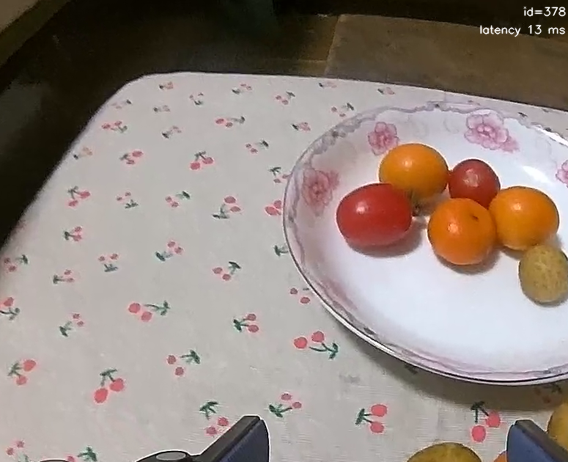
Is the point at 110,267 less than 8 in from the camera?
Nope
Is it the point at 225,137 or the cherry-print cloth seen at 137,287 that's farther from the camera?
The point at 225,137
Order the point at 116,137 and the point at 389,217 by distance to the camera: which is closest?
The point at 389,217
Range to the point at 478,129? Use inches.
12.1 in
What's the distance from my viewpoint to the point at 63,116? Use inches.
15.2 in
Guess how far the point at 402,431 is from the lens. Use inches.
8.1 in
